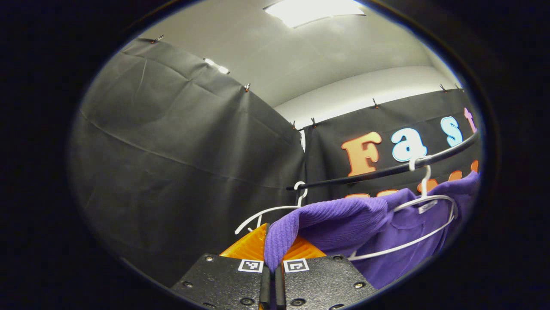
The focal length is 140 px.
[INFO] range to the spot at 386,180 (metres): 0.556
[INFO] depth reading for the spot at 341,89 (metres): 1.814
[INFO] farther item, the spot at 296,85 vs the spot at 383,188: spot at 296,85
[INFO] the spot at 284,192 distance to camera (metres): 0.813
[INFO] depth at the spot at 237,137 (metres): 0.659
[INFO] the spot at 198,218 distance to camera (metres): 0.384
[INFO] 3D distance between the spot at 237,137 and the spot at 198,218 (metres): 0.454
